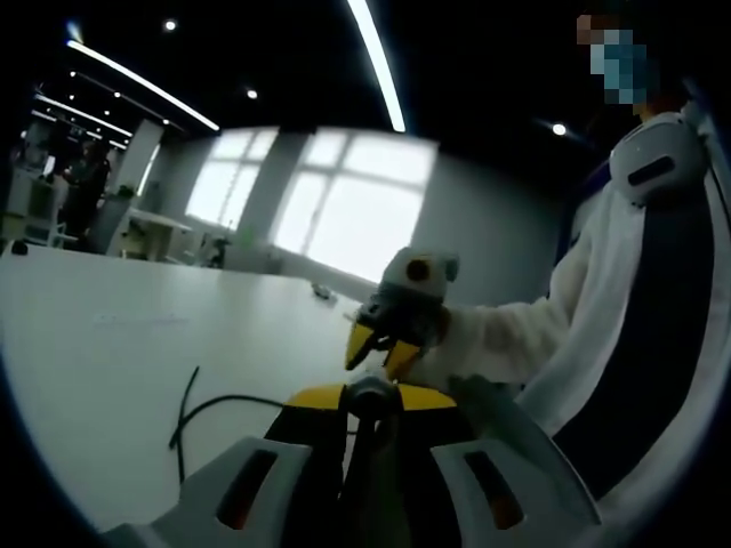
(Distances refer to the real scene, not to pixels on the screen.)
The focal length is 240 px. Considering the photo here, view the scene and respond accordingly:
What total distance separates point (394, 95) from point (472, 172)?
116.1cm

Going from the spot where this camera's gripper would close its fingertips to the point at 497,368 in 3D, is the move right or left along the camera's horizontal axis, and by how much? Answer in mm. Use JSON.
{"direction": "right", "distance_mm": 209}

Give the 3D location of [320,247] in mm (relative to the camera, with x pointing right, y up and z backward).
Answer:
(-542, 312, -2681)

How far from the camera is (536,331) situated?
0.32 metres

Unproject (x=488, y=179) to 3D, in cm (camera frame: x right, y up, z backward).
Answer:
(127.6, 101.5, -221.9)

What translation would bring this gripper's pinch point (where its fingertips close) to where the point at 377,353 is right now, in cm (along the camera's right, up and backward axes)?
(3.1, -24.8, -79.7)

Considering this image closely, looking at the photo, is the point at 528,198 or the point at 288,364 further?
the point at 528,198

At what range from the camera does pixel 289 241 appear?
9.123 feet

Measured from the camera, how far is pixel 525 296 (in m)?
2.07

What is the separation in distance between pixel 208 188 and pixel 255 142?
1.12 metres

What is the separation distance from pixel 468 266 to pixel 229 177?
355.7 centimetres

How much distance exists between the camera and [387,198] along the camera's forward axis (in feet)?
8.27

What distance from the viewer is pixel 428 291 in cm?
26.6

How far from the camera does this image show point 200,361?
404 mm

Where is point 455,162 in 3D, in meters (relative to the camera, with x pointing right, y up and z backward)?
(0.942, 1.222, -2.318)

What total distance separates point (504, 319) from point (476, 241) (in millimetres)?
2123

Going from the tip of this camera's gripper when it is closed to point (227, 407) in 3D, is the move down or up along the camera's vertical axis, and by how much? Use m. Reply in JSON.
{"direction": "down", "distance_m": 0.169}

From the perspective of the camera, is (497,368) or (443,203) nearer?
(497,368)

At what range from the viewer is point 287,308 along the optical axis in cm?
108.1

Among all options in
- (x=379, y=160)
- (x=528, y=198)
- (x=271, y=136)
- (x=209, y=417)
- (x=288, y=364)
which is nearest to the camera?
(x=209, y=417)

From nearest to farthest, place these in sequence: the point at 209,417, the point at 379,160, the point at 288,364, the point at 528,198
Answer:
the point at 209,417 → the point at 288,364 → the point at 528,198 → the point at 379,160

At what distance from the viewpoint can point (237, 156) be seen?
307.5cm

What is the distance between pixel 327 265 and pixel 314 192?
90.7 centimetres

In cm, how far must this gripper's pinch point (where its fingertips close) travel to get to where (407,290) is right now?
16.6

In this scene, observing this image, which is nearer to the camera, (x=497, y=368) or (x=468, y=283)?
(x=497, y=368)

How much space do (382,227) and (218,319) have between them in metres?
2.07

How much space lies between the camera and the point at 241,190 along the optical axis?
3.00 metres
